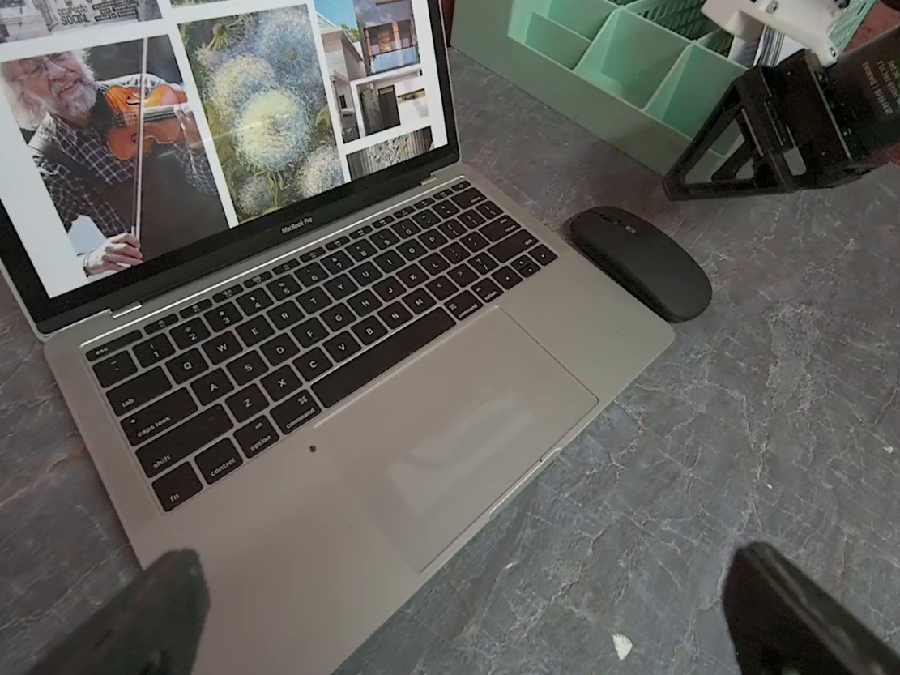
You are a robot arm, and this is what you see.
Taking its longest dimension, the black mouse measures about 10.9 centimeters.
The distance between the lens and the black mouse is 40.3 centimeters.
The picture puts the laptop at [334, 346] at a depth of 31.5 centimeters.
